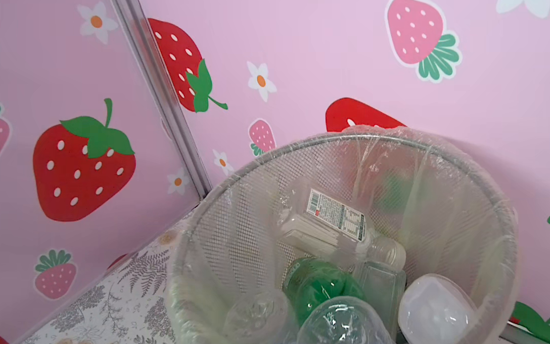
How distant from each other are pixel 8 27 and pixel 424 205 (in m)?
0.648

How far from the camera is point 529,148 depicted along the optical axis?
0.322 meters

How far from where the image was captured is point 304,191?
0.388m

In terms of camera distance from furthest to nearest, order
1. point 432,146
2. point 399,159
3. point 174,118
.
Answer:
1. point 174,118
2. point 399,159
3. point 432,146

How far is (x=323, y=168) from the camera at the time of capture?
381mm

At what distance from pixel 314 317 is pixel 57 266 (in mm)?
651

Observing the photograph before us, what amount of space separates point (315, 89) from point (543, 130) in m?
0.295

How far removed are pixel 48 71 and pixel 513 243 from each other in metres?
0.711

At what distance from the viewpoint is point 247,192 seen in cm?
36.0

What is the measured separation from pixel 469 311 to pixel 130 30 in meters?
0.707

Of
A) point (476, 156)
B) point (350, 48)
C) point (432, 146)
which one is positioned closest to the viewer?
point (432, 146)

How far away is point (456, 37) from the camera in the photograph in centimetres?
32.7

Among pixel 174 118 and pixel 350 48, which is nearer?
pixel 350 48

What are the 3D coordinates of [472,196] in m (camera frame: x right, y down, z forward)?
(0.171, 0.020, 0.267)

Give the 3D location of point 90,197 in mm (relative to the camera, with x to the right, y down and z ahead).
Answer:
(-346, 48, 733)

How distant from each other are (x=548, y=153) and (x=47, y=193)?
2.531ft

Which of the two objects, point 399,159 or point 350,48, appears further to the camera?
point 350,48

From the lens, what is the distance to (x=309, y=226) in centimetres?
40.1

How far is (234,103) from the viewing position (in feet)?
2.146

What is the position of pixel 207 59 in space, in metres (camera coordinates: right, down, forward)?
(-0.112, -0.185, 0.644)

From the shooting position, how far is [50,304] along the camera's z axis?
0.725m

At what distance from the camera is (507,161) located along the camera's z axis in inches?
13.53

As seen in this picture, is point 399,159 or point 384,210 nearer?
point 399,159
